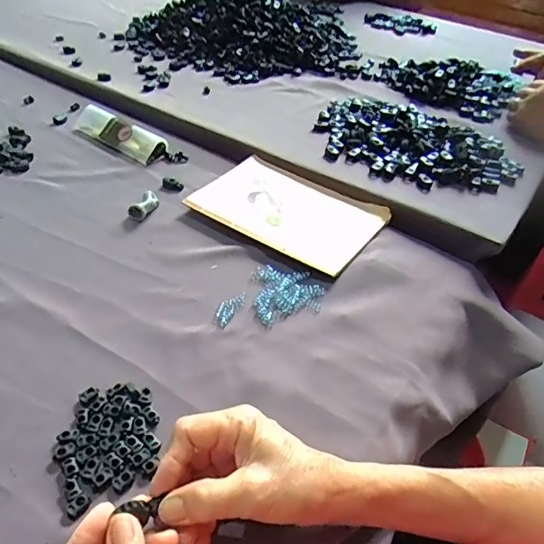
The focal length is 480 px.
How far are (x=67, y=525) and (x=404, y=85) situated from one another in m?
0.82

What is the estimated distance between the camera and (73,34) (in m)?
0.98

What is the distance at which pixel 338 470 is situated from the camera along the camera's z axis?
28.6cm

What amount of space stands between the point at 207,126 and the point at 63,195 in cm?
23.3

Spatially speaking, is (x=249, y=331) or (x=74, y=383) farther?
(x=249, y=331)

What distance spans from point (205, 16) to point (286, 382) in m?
0.84

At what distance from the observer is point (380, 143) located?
2.152 ft

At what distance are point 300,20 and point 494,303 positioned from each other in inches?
28.91

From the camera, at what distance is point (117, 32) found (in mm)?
1018

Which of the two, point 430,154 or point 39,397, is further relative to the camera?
point 430,154

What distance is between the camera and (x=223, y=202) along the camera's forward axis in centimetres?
57.5

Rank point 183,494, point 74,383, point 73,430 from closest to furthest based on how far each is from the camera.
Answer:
point 183,494 → point 73,430 → point 74,383

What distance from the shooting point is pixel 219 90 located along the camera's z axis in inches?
31.83

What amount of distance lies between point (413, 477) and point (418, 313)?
0.658 feet

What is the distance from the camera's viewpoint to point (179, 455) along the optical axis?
28.5 centimetres

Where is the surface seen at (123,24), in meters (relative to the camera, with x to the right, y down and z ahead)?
(-0.328, -0.547, 1.051)

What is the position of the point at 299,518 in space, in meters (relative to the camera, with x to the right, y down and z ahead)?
(0.016, 0.141, 0.271)

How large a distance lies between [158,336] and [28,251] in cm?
19.5

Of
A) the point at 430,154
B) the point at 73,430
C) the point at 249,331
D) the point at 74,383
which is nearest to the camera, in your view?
the point at 73,430

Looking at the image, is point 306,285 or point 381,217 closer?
point 306,285

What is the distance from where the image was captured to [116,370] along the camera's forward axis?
1.314 ft

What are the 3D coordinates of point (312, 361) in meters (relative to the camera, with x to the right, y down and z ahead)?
(0.035, 0.077, 0.412)

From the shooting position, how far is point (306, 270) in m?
0.50
